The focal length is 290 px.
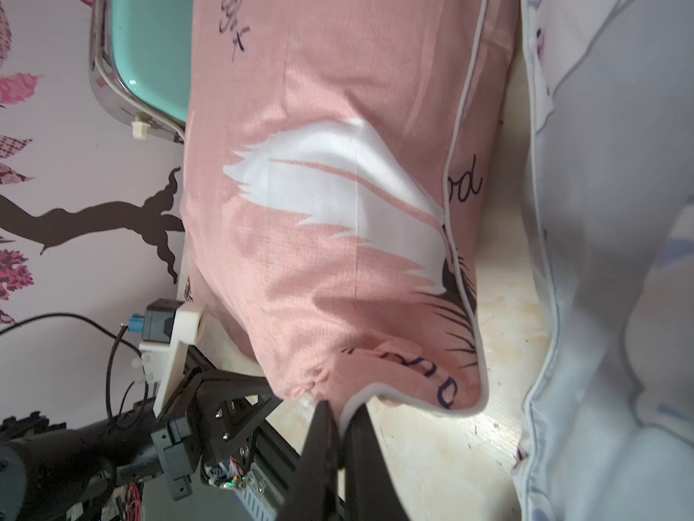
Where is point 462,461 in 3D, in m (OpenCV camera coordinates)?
(0.097, 0.157, 0.248)

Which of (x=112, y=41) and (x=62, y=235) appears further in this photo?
(x=62, y=235)

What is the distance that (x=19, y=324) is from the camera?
50.7 cm

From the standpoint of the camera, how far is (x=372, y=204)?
4.63 inches

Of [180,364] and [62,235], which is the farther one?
[62,235]

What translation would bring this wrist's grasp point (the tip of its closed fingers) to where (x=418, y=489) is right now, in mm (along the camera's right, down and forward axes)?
(66, 147, 176)

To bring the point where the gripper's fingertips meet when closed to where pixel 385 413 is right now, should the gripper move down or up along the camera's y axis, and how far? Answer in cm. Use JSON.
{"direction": "down", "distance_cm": 9.5}

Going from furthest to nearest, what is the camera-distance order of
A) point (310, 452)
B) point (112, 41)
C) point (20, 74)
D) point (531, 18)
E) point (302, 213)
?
point (20, 74) → point (112, 41) → point (531, 18) → point (302, 213) → point (310, 452)

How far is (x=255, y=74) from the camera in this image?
5.96 inches

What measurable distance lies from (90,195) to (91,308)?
209mm

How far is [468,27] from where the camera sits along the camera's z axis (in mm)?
149

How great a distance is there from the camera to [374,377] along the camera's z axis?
9.3 centimetres

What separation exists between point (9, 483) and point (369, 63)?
33.3 cm

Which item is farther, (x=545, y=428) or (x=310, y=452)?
(x=545, y=428)

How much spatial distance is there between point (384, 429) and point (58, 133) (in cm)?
67.3

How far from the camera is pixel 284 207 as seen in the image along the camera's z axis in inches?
5.07

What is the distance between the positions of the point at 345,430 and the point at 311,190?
84mm

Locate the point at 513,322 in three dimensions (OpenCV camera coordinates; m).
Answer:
(0.129, 0.045, 0.229)

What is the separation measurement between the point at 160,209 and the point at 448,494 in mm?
689

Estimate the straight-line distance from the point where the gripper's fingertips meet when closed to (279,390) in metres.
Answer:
0.039

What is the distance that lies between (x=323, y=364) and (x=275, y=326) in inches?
1.21

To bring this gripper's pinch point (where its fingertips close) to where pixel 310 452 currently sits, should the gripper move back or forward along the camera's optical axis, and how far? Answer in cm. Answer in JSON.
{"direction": "back", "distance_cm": 2.3}

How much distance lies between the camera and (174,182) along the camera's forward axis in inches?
25.27

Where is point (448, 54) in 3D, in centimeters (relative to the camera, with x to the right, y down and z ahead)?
(4.8, -9.2, 13.8)

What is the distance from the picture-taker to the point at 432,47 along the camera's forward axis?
5.17 inches

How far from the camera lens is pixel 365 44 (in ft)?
0.410

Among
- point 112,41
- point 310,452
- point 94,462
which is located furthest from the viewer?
point 112,41
